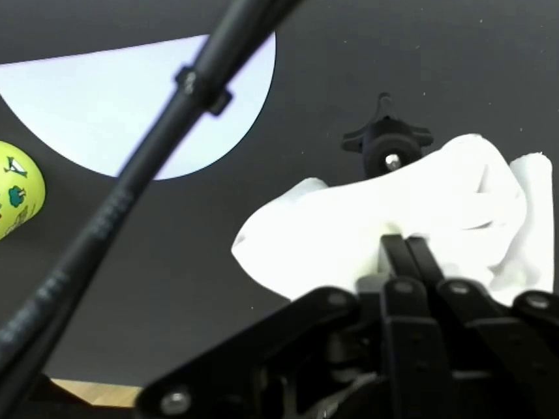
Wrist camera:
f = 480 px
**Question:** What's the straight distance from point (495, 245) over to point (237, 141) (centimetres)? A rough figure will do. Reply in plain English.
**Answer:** 31cm

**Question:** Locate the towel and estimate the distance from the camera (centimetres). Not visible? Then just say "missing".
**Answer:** (316, 237), 18cm

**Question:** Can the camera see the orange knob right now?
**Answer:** No.

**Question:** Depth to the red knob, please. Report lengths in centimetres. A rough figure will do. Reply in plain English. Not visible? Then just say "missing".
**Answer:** missing

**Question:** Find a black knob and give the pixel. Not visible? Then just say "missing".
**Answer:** (387, 142)

